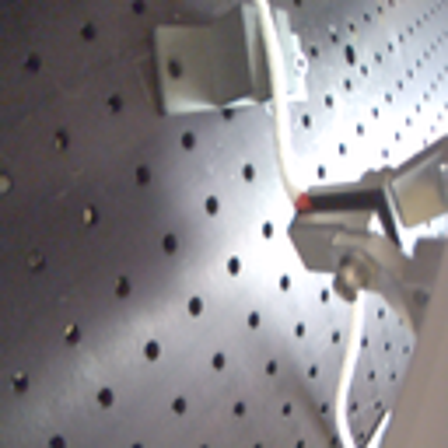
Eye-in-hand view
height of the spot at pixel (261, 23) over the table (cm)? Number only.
3.1
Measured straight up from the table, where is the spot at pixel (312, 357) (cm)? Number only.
0.0
